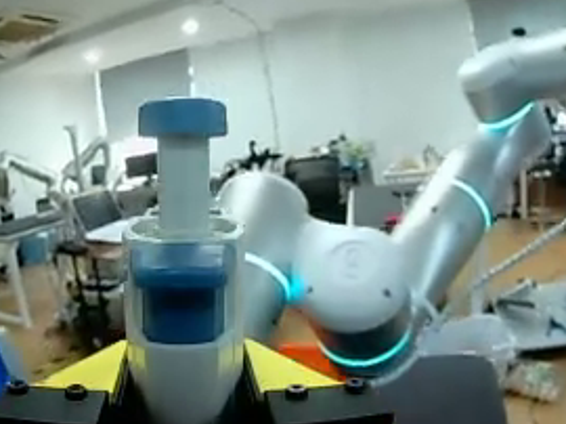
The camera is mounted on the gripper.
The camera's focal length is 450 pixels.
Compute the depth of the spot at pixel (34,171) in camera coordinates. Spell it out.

Nine feet

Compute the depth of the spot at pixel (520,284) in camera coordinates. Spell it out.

Eight feet

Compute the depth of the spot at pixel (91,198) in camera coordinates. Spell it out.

Eight feet

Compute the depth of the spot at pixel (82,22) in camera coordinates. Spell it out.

Thirteen feet

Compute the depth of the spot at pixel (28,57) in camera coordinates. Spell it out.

Fourteen feet

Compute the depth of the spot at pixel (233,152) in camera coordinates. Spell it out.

Nineteen feet

